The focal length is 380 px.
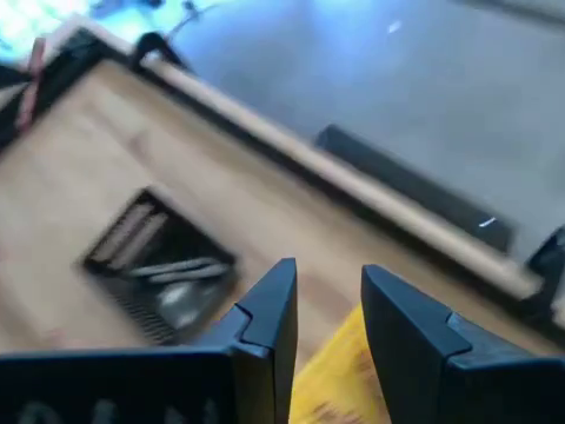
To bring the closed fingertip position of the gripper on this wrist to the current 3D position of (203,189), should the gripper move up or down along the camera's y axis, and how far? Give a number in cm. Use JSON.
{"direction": "up", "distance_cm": 4.7}

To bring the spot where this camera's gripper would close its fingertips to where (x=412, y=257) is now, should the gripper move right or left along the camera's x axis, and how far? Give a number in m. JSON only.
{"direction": "right", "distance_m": 0.109}

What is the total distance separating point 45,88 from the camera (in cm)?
63.8

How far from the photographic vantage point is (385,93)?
1503 mm

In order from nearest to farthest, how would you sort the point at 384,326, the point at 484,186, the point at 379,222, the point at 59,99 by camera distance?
the point at 384,326 → the point at 379,222 → the point at 59,99 → the point at 484,186

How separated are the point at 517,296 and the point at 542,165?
1126mm

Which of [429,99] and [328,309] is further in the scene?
[429,99]

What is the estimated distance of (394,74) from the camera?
1.528 metres

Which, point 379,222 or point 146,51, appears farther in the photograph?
point 146,51

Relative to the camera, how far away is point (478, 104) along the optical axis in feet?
4.469

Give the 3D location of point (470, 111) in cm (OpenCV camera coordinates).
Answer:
(68.9, -36.9, 135.8)

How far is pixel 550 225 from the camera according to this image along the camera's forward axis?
3.657ft

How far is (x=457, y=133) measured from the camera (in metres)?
1.338

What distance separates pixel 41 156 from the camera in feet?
1.925

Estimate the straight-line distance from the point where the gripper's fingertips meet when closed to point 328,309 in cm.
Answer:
27.0

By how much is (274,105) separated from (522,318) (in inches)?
58.00

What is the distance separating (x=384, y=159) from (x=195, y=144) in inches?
18.13

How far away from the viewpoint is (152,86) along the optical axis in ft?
1.906

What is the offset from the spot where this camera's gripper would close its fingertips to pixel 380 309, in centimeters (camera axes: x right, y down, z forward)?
(0.6, 0.4, -2.2)

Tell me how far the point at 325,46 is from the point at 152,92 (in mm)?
1327

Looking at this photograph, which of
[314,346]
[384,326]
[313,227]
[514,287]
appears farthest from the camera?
[313,227]

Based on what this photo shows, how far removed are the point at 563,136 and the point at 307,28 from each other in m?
1.170

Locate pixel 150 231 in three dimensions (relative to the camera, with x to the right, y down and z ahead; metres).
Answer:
(-0.153, 0.022, 0.451)

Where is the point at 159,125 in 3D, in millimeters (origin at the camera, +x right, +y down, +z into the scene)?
(-171, -121, 542)

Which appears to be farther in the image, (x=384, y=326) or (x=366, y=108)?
(x=366, y=108)

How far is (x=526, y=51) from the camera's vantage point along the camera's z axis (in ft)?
4.573

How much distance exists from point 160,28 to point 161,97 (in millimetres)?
1849
